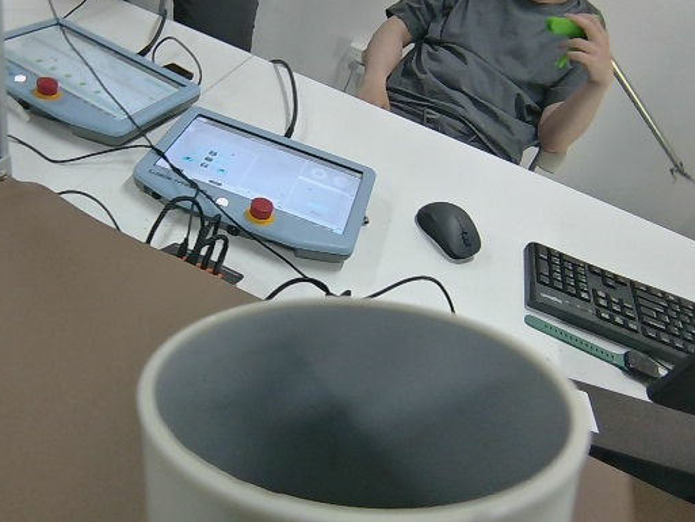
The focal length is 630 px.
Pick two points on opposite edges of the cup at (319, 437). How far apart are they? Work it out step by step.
True size ~ 7.5 cm
Opposite edges: (144, 437), (588, 437)
Size in the image = 588 - 144 = 444 px
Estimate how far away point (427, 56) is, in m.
1.571
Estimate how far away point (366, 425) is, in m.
0.149
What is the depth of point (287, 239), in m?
0.765
